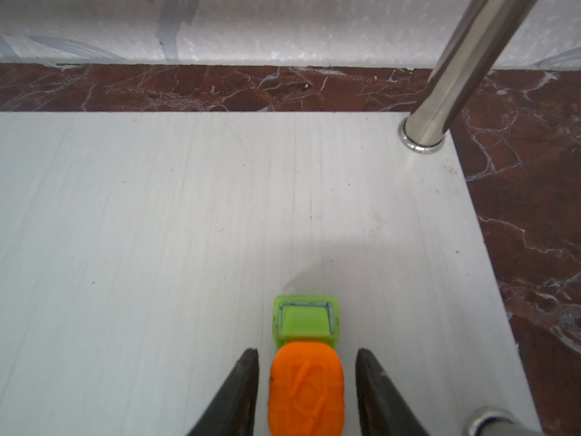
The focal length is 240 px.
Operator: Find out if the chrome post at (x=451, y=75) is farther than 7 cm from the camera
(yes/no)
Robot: Yes
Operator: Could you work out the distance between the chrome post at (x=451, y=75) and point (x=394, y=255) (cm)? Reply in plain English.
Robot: That's roughly 9.0 cm.
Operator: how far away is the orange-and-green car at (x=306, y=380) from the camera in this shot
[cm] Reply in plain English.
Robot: I'd say 8.0 cm.
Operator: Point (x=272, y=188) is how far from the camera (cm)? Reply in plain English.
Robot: About 15.0 cm.
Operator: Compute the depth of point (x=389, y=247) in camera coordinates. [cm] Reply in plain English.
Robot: Somewhere near 13.3 cm.
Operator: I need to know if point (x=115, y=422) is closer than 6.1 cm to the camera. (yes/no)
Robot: No
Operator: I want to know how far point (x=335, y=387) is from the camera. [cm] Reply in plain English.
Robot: I'd say 7.9 cm.
